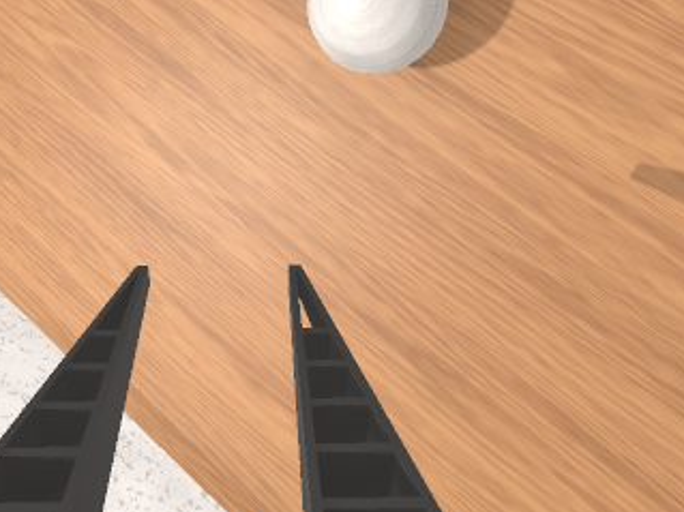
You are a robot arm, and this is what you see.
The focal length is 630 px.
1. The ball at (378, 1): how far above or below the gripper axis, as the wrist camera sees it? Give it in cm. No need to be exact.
Up: 4 centimetres.
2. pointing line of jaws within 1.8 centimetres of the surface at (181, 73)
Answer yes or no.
No.
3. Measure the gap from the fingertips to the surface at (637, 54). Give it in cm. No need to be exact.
20 centimetres.
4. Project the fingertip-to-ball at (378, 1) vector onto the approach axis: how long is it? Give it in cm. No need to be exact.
11 centimetres.
